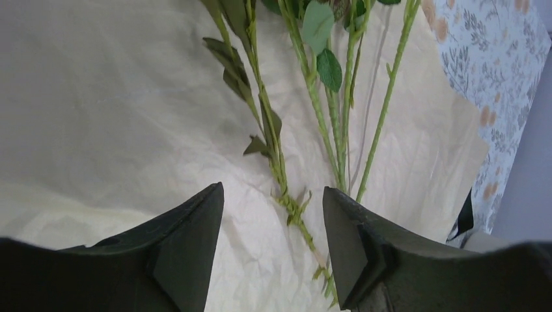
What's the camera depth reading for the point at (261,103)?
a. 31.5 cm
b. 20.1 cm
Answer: b
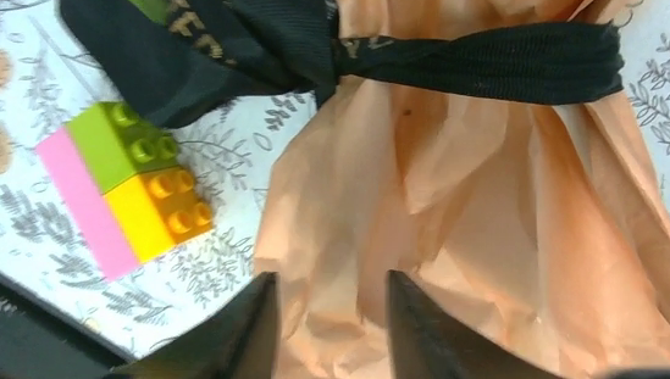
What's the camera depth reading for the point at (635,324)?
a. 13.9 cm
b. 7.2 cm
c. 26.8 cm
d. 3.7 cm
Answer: a
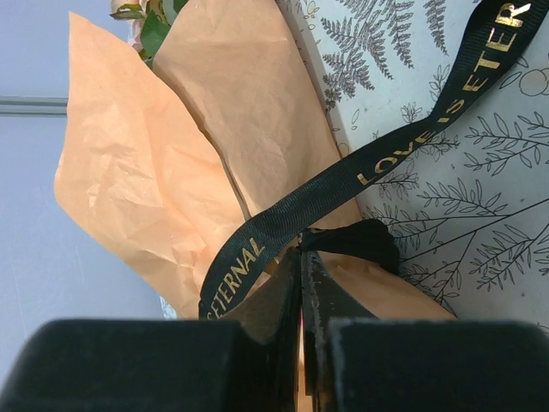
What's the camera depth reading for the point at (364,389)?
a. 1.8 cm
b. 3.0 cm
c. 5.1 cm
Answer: b
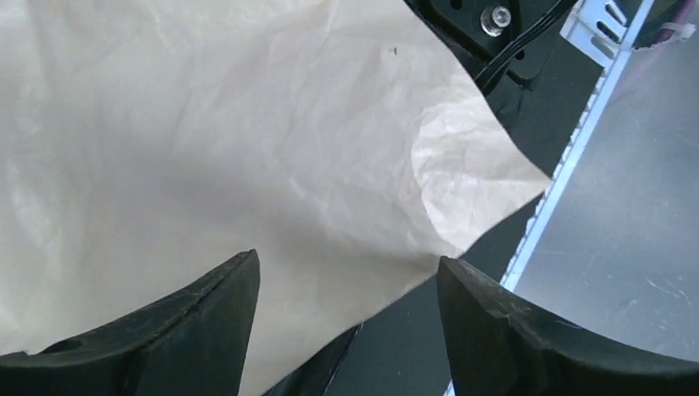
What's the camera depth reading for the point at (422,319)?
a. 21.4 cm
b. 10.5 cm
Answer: a
